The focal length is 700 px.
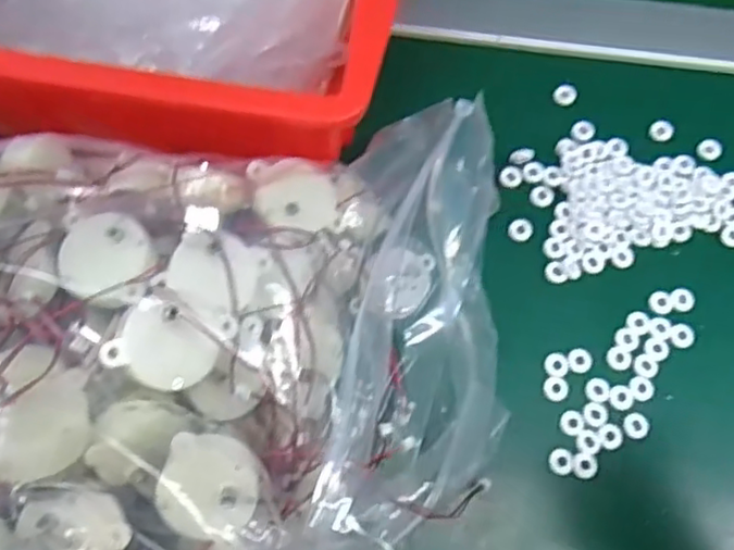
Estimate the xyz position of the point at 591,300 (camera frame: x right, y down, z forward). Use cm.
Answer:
(10.6, 1.2, 33.7)

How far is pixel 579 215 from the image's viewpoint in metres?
0.346

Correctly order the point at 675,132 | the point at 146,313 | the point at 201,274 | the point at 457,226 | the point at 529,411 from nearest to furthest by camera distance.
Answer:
the point at 146,313, the point at 201,274, the point at 457,226, the point at 529,411, the point at 675,132

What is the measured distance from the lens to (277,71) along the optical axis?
1.028 feet

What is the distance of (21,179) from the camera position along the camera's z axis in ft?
0.776

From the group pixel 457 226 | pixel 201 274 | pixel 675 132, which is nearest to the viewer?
pixel 201 274

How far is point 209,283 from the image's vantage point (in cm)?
24.3

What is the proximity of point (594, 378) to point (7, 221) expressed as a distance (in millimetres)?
254

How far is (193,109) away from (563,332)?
196 millimetres

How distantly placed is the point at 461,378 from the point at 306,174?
0.358ft

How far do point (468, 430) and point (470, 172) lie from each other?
10.5 centimetres

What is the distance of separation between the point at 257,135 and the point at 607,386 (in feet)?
0.635

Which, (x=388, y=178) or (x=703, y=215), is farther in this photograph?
(x=703, y=215)

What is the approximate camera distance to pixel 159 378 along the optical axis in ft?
0.722

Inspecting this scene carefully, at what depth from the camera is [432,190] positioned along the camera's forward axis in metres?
0.299

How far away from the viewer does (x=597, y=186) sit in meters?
0.350

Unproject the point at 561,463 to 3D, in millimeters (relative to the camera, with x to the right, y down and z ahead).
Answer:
(84, 82, 312)

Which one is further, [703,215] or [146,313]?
[703,215]

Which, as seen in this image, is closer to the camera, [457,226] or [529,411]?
[457,226]

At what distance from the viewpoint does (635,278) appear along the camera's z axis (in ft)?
1.120

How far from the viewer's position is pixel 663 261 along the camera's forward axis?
0.346 meters

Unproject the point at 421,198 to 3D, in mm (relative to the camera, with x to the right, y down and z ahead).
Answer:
(23, -33, 299)

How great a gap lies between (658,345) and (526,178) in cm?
10.0
